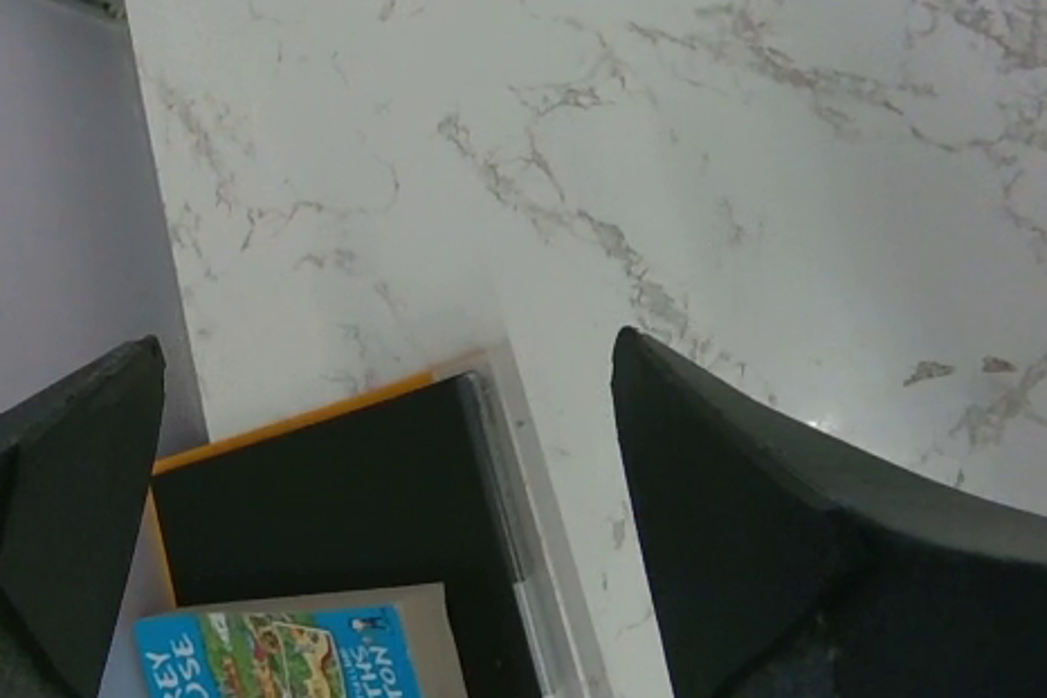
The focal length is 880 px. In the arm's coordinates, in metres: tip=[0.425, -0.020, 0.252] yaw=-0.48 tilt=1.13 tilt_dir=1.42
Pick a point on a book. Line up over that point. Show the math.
Book: at (304, 687)
Going straight down, the gripper lands at: (732, 364)
Gap right in the image ≈ -0.183 m
Gap up in the image ≈ -0.143 m
Image right, in the arm's axes = (cos(yaw), sin(yaw)) = (cos(-0.48), sin(-0.48)) = (0.887, -0.462)
Image up, in the arm's axes = (-sin(yaw), cos(yaw)) = (0.462, 0.887)
Move = gap right × image right + gap up × image up = -0.183 × (0.887, -0.462) + (-0.143) × (0.462, 0.887) = (-0.228, -0.042) m
New position = tip + move = (0.425, -0.020) + (-0.228, -0.042) = (0.197, -0.062) m
Distance to move = √((-0.228)² + (-0.042)²) = 0.232 m
Already lined up (within 0.02 m)? 0.232 ≥ 0.02, so no
